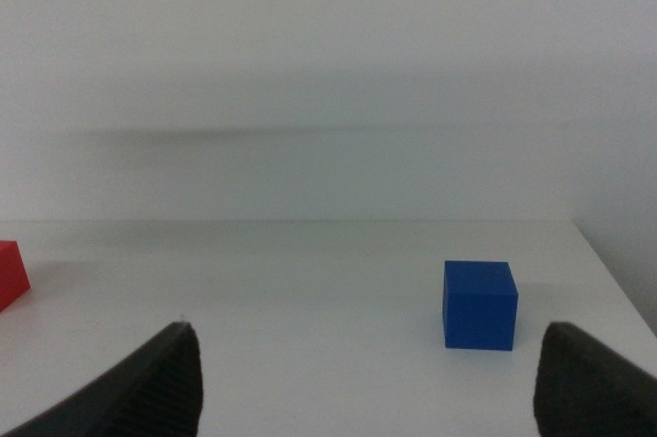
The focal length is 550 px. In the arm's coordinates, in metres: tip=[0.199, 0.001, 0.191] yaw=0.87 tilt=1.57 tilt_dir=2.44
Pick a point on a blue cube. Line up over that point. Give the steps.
Blue cube: at (479, 289)
Where the gripper would land: below the image
Gap right in the image ≈ 0.092 m
Gap up in the image ≈ 0.271 m
Image right, in the arm's axes = (cos(yaw), sin(yaw)) = (cos(0.87), sin(0.87)) = (0.645, 0.764)
Image up, in the arm's axes = (-sin(yaw), cos(yaw)) = (-0.764, 0.645)
Move = gap right × image right + gap up × image up = 0.092 × (0.645, 0.764) + 0.271 × (-0.764, 0.645) = (-0.148, 0.245) m
Target = tip + move = (0.199, 0.001) + (-0.148, 0.245) = (0.051, 0.246) m
Length of the move = √((-0.148)² + 0.245²) = 0.286 m
Already lined up (within 0.02 m)? 0.286 ≥ 0.02, so no
